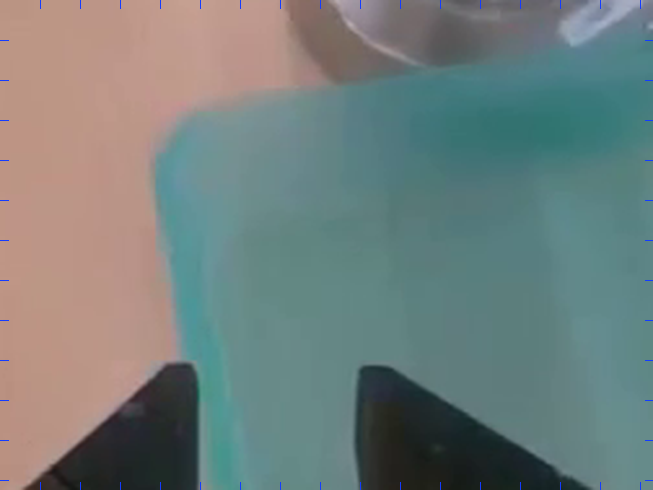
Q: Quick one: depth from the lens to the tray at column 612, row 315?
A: about 10.7in
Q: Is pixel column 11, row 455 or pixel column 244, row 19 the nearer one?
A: pixel column 11, row 455
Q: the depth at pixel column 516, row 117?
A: about 11.2in
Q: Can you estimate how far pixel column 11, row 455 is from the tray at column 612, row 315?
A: about 7.5in
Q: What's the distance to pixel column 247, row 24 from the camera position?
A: about 11.7in
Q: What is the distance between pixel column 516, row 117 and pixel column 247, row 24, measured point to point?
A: about 3.8in
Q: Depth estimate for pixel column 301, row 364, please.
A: about 10.2in
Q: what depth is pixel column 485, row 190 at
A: about 11.1in
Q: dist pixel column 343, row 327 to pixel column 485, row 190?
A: about 2.6in
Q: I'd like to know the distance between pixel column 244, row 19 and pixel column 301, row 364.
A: about 4.9in
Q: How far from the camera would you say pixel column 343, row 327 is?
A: about 10.4in
